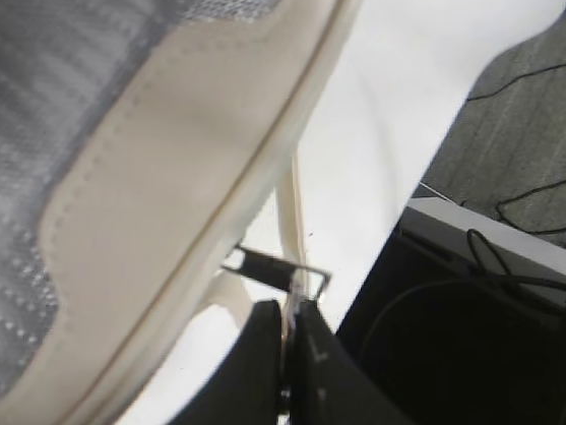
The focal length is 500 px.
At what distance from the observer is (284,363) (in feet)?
0.361

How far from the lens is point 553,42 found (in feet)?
3.659

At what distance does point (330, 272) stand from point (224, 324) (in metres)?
0.059

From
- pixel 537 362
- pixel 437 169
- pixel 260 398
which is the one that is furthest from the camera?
pixel 437 169

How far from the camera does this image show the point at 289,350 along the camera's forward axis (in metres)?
0.110

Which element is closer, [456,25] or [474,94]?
[456,25]

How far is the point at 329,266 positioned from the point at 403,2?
0.463 ft

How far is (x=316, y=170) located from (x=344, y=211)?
26 millimetres

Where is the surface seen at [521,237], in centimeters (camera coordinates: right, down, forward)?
(32.1, 3.3, 68.4)

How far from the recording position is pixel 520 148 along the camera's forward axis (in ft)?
3.637

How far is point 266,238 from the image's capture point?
249mm

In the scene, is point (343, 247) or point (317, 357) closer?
point (317, 357)

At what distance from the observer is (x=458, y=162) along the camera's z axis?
42.49 inches

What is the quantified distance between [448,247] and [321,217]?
372 mm

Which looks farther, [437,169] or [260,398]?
[437,169]

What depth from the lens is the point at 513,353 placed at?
0.455m

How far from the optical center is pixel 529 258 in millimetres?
598

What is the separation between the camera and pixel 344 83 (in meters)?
0.254

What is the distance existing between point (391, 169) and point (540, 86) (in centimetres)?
102.4

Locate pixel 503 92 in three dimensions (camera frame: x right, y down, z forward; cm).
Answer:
(47.7, -26.1, 109.6)

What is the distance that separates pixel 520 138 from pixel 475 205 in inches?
7.15

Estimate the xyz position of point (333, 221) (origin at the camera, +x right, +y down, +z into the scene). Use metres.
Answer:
(0.026, 0.004, 0.256)

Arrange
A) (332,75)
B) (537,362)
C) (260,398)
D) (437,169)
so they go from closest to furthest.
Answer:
(260,398), (332,75), (537,362), (437,169)
